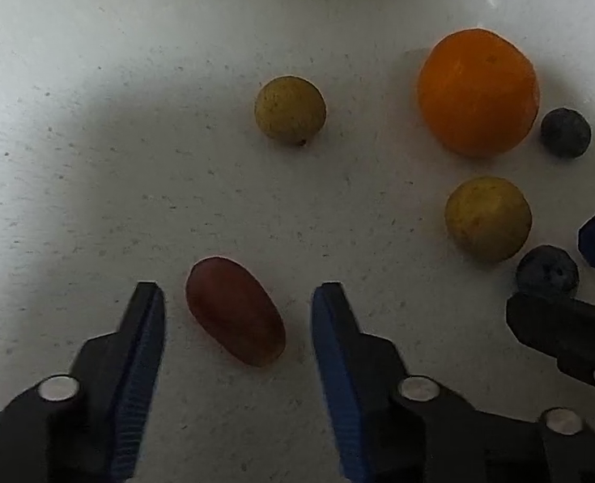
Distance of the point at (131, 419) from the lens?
Roughly 3.0in from the viewpoint.
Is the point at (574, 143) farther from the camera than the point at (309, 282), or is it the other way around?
Probably the point at (574, 143).
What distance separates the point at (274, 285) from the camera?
The point at (274, 285) sits about 5.7in away.
